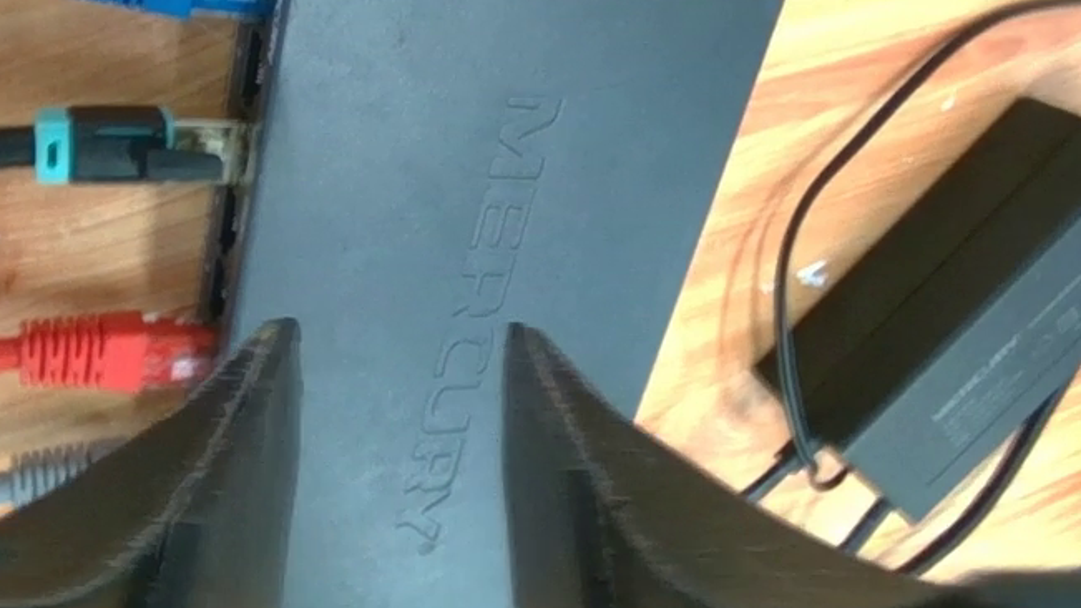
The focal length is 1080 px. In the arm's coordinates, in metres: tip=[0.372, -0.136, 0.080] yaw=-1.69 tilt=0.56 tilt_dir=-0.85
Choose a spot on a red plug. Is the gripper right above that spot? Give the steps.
Red plug: pixel (120, 351)
Going straight down, the gripper lands at: (301, 217)
Offset right in the image ≈ -0.032 m
Offset up in the image ≈ -0.026 m
Image right, in the arm's axes = (cos(yaw), sin(yaw)) = (cos(-1.69), sin(-1.69)) = (-0.119, -0.993)
Image up, in the arm's axes = (-sin(yaw), cos(yaw)) = (0.993, -0.119)
Move = offset right × image right + offset up × image up = -0.032 × (-0.119, -0.993) + (-0.026) × (0.993, -0.119) = (-0.022, 0.035) m
Target = tip + move = (0.372, -0.136) + (-0.022, 0.035) = (0.350, -0.101) m
Length of the move = √((-0.022)² + 0.035²) = 0.041 m
Lined up (within 0.02 m)? 0.041 ≥ 0.02, so no
